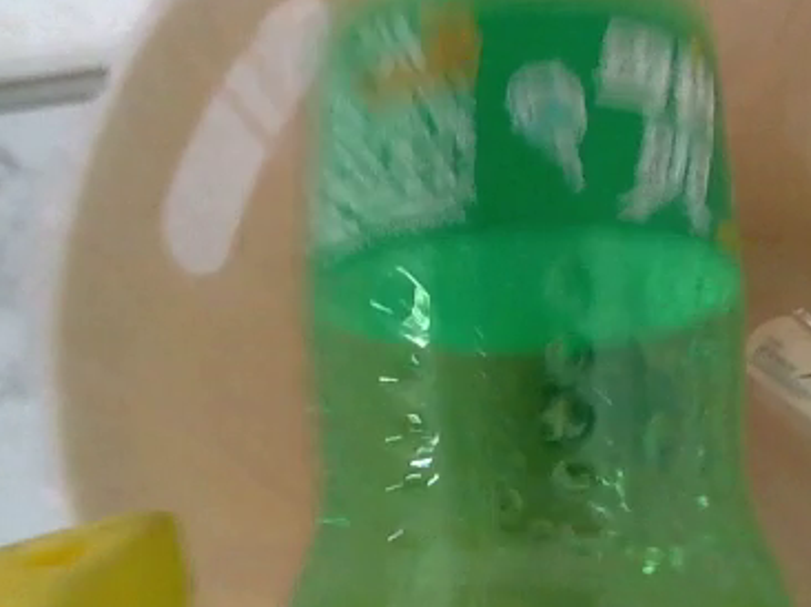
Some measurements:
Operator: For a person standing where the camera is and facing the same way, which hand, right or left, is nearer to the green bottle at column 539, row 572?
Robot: right
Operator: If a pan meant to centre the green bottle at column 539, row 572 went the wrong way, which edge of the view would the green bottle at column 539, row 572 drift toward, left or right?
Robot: right
